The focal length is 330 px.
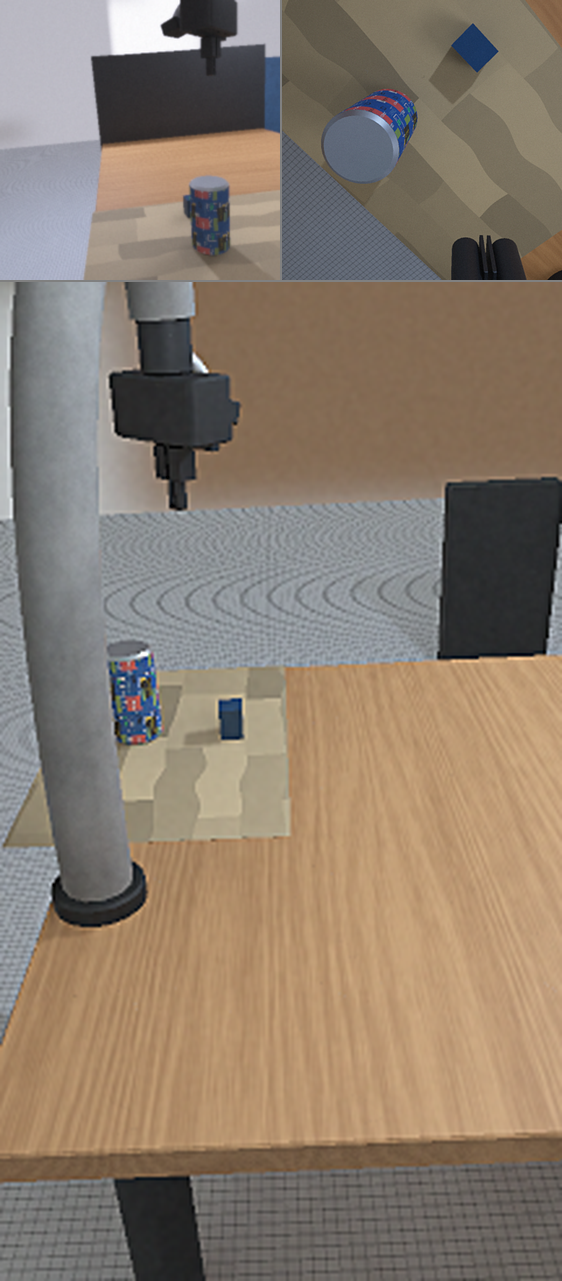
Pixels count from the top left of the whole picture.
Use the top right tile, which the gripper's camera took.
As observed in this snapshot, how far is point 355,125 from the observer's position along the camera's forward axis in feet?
0.901

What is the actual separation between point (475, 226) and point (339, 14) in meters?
0.302

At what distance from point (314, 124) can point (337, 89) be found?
0.053 m

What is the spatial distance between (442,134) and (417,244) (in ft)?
0.521

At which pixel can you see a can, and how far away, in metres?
(369, 136), 0.276 metres

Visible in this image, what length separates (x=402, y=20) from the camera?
362 millimetres

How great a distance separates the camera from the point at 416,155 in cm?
40.7

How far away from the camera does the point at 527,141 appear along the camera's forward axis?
0.384 m

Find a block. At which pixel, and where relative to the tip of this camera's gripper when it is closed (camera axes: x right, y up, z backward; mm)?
[474, 48], offset (34, 125, -227)

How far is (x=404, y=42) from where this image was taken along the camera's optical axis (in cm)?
36.9

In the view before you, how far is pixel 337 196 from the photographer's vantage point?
1212 millimetres

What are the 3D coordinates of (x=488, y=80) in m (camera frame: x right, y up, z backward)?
(0.076, 0.068, -0.369)

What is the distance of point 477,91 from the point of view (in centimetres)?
37.4

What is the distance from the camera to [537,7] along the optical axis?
340 mm

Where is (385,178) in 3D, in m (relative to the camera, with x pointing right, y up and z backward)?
(-0.045, -0.048, -0.421)
